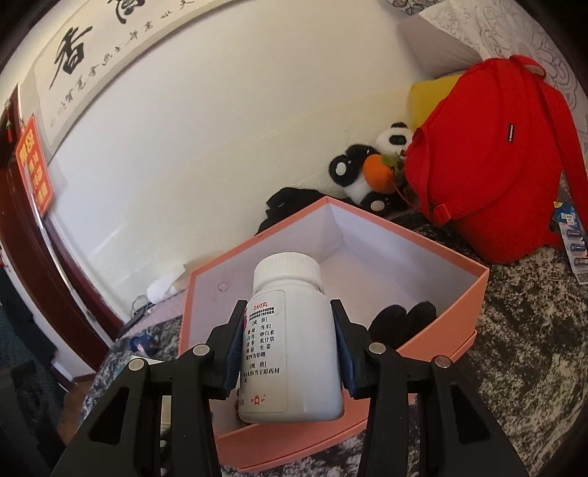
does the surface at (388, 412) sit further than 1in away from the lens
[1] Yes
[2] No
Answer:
[1] Yes
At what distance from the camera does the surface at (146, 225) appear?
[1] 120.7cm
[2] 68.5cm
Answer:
[2] 68.5cm
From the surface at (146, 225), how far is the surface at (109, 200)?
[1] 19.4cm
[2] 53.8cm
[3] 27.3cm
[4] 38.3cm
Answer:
[1] 19.4cm
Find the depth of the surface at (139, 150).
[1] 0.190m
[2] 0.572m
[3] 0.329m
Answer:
[2] 0.572m
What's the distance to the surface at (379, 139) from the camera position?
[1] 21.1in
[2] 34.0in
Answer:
[1] 21.1in
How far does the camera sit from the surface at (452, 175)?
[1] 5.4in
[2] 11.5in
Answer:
[2] 11.5in
